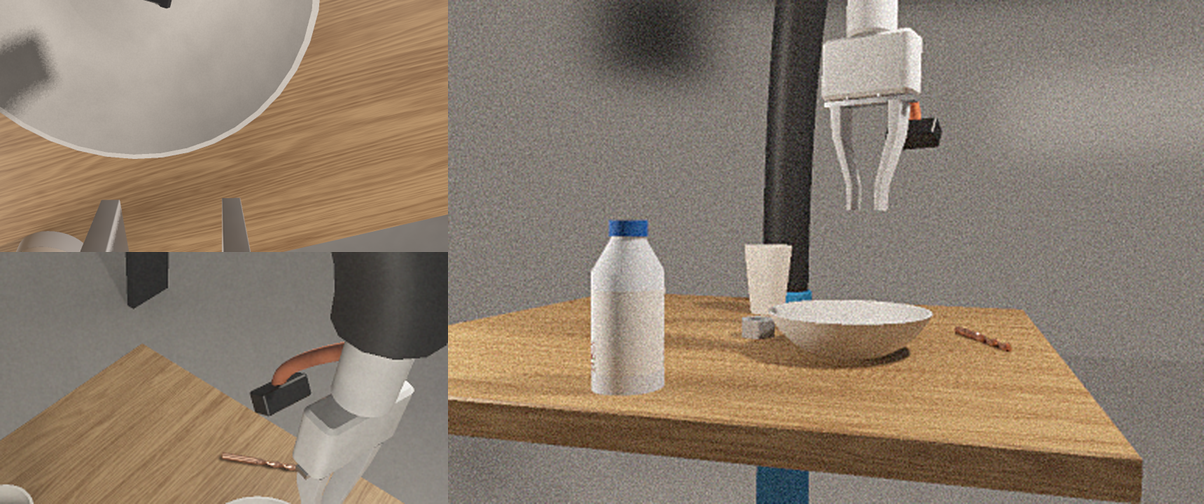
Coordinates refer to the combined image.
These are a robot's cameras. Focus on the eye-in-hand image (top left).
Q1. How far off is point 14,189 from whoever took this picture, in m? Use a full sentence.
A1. From where the picture was taken, point 14,189 is about 0.301 m away.

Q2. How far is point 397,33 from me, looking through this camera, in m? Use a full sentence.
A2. The camera is separated from point 397,33 by 0.241 m.

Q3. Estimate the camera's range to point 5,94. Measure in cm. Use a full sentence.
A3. Measured from the camera, point 5,94 is 21.3 cm away.

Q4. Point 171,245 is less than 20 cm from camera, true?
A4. No.

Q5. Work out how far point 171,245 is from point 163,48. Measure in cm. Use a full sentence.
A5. The distance from point 171,245 to point 163,48 is 17.3 cm.

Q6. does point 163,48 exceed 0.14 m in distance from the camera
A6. Yes.

